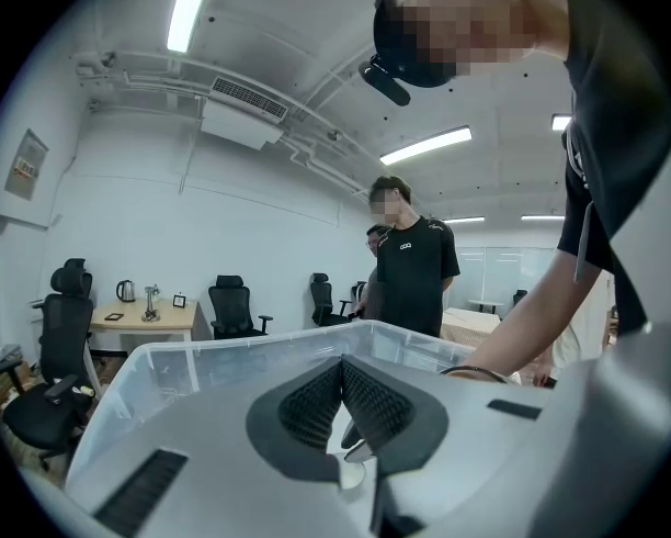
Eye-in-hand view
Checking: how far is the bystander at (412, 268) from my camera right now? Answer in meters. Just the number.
0.793
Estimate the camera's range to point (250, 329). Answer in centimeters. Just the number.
192.6
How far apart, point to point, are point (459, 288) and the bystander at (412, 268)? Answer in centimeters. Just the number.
486.6
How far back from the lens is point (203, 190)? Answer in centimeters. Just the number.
171.0
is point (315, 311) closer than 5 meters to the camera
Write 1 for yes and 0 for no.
1
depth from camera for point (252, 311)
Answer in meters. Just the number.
2.217
